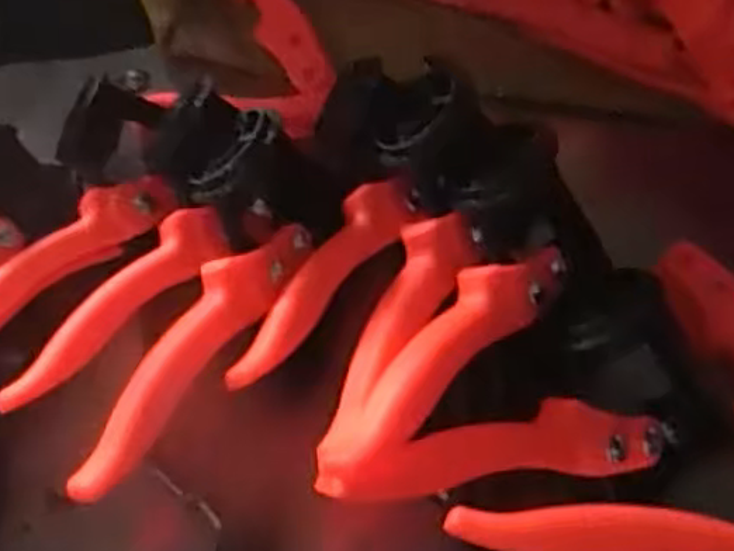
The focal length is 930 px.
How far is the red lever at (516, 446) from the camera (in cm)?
30.4
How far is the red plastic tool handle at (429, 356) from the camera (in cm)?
31.1
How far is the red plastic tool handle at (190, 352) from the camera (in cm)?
32.5
